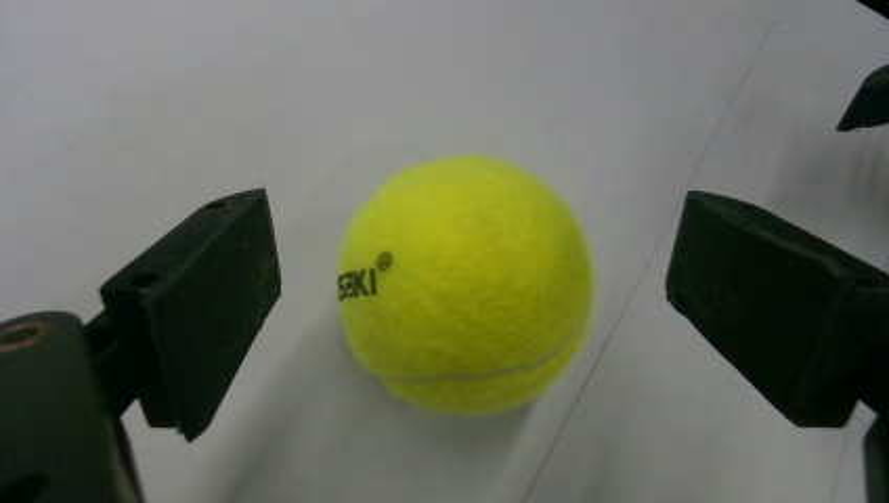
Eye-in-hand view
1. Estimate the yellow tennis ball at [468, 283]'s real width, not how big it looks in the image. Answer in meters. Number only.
0.06
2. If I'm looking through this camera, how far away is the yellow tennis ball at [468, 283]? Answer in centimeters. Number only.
9
